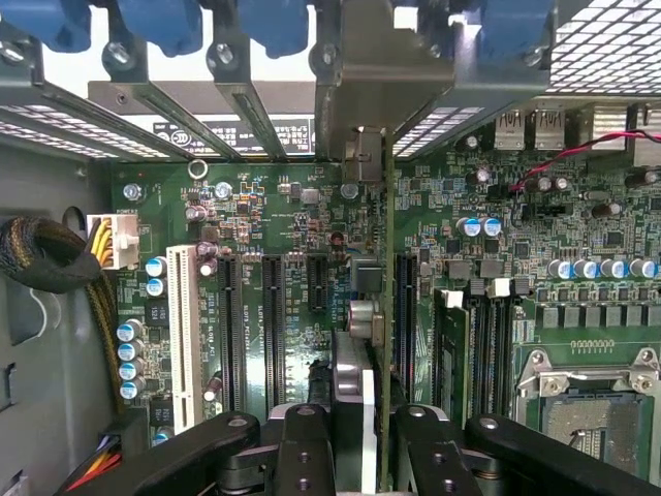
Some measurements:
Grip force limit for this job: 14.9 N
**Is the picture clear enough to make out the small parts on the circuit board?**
Yes, the board is evenly lit and mostly sharp enough to make out its small parts.

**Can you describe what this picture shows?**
A black gripper holds a card upright over a green motherboard inside an open metal computer case.

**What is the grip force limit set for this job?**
14.9 N

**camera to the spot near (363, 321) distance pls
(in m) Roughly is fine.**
0.13 meters.

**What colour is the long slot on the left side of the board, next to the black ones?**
Off-white

